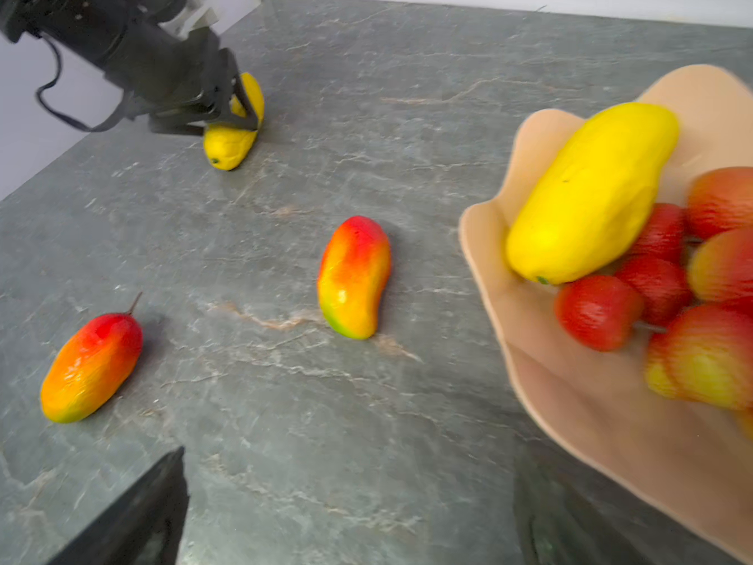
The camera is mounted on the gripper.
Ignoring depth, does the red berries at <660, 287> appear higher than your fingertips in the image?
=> Yes.
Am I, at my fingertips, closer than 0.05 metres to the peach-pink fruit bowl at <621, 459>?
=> No.
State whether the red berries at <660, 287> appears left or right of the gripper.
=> right
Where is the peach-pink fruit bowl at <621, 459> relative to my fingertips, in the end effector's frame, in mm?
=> 108 right, then 45 down, then 36 forward
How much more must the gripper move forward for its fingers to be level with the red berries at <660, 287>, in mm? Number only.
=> 100
